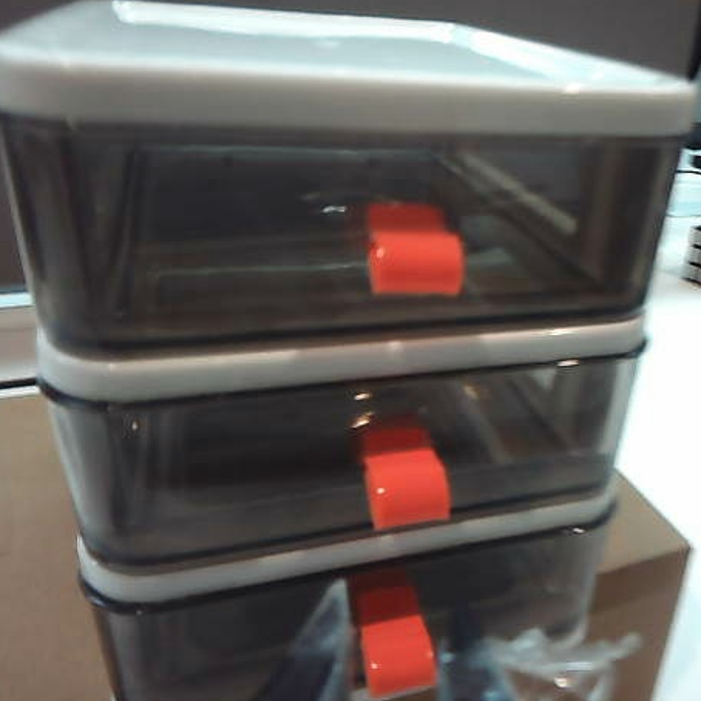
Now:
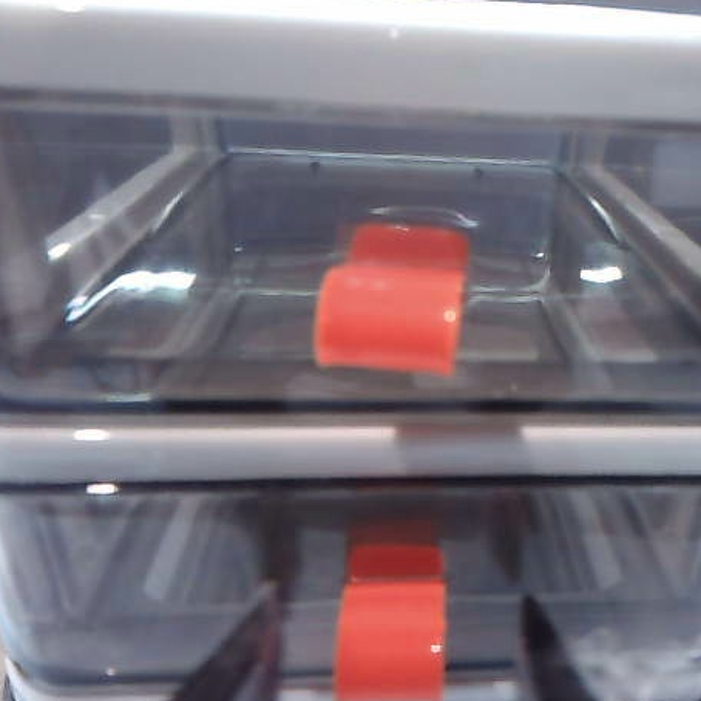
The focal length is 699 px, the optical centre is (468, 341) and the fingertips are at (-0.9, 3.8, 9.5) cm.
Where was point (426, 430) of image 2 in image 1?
[419, 340]
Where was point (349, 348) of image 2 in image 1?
[399, 278]
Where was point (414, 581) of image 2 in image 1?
[414, 449]
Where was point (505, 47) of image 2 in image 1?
[470, 91]
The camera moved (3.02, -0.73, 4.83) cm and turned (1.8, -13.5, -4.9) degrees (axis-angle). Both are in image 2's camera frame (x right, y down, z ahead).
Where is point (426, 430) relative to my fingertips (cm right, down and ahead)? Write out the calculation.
Same point in image 1: (419, 340)
Lens distortion: small
Without the rotation = (419, 340) rotated by (-1.8, 13.5, 4.9) degrees = (584, 365)
Shift in x = 584 − 426 = 158 px
Pixels from centre = 584 − 468 = 116 px
Depth = (focal length × move right − pixels from centre × move ahead) / shift = (699 × 3.02 − 116 × 4.83) / 158 = (2110.98 − 560.28) / 158 = 1550.7 / 158 = 9.8 cm
Right of the camera = (x − centre x) × depth / focal length = (426 − 468) × 9.8 / 699 = -0.6 cm
Down from the camera = (y − centre y) × depth / focal length = (430 − 341) × 9.8 / 699 = 1.2 cm
From the fingertips = (right, down, depth) − fingertips = (-0.6, 1.2, 9.8) − (-0.9, 3.8, 9.5) = (0.3, -2.6, 0.3) cm
Would the fingertips close on that exact spot? no
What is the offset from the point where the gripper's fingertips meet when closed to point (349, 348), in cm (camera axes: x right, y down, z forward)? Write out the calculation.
Same point in image 1: (399, 278)
Lens distortion: small
Without the rotation = (399, 278) rotated by (-1.8, 13.5, 4.9) degrees = (569, 301)
Shift in x = 569 − 349 = 220 px
Pixels from centre = 569 − 468 = 101 px
Depth = (focal length × move right − pixels from centre × move ahead) / shift = (699 × 3.02 − 101 × 4.83) / 220 = (2110.98 − 487.83) / 220 = 1623.15 / 220 = 7.4 cm
Right of the camera = (x − centre x) × depth / focal length = (349 − 468) × 7.4 / 699 = -1.3 cm
Down from the camera = (y − centre y) × depth / focal length = (348 − 341) × 7.4 / 699 = 0.1 cm
From the fingertips = (right, down, depth) − fingertips = (-1.3, 0.1, 7.4) − (-0.9, 3.8, 9.5) = (-0.4, -3.7, -2.1) cm
Would the fingertips close on that exact spot? no
